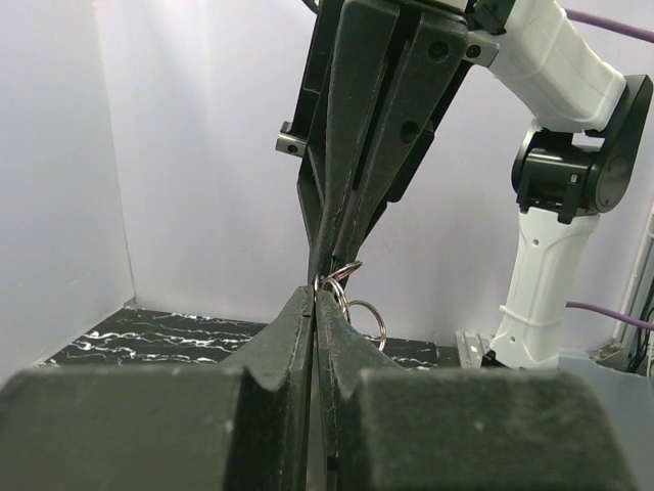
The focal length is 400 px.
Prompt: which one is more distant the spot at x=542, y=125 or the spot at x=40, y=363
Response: the spot at x=40, y=363

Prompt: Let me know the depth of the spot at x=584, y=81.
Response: ~13.6 inches

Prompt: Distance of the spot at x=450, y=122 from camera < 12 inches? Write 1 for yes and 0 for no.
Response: 0

